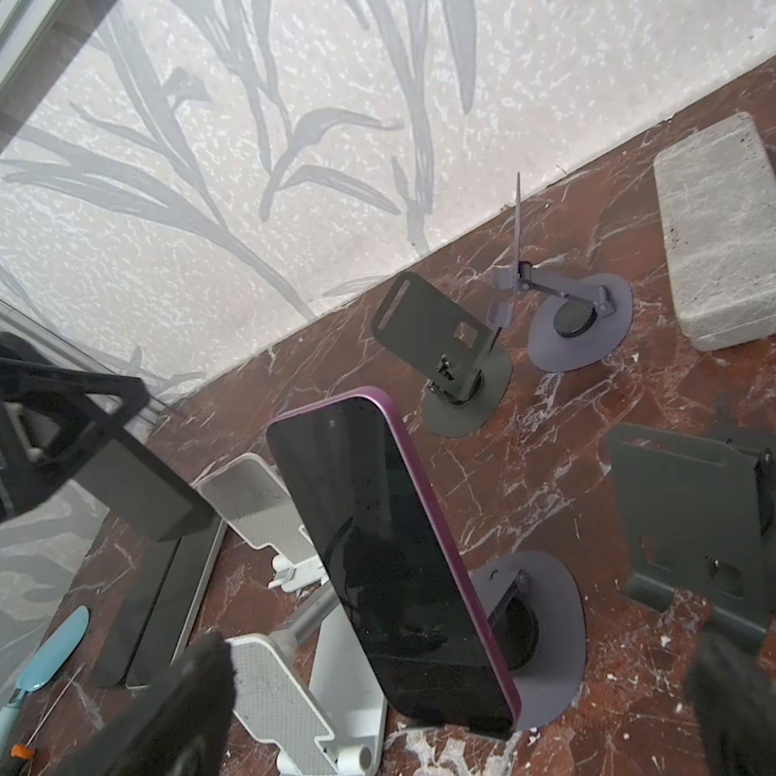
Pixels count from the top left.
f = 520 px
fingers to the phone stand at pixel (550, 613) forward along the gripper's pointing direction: 5 inches
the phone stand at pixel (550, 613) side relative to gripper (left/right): Right
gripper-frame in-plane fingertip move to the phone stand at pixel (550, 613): 2 inches to the right, 6 inches down
